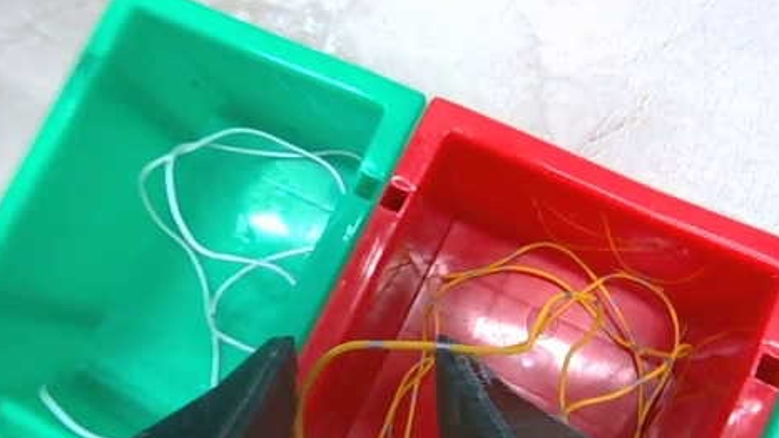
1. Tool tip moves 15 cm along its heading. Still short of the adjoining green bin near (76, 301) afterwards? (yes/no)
No.
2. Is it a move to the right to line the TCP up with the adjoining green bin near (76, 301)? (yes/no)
No.
